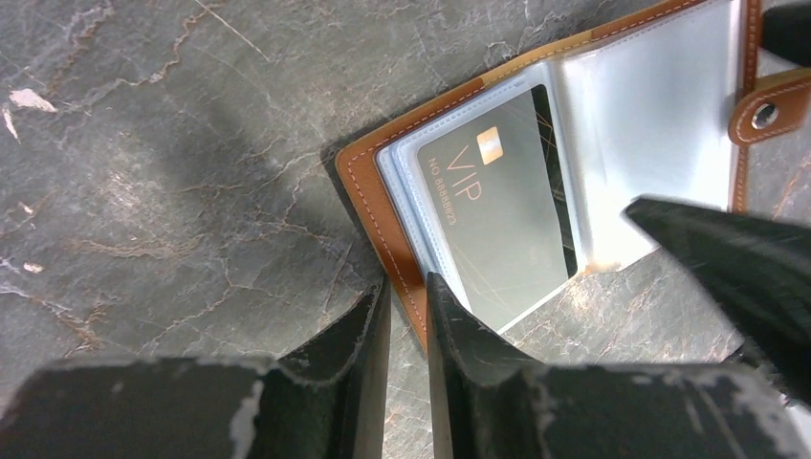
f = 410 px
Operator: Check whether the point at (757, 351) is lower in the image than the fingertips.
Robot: yes
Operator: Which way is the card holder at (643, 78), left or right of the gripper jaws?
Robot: right
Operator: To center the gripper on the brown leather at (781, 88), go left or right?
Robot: right
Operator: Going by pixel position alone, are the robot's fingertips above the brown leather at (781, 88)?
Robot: no
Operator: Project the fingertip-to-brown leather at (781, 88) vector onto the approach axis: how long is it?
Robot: 5.4 cm
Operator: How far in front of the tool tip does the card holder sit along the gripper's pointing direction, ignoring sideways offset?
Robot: 5.2 cm
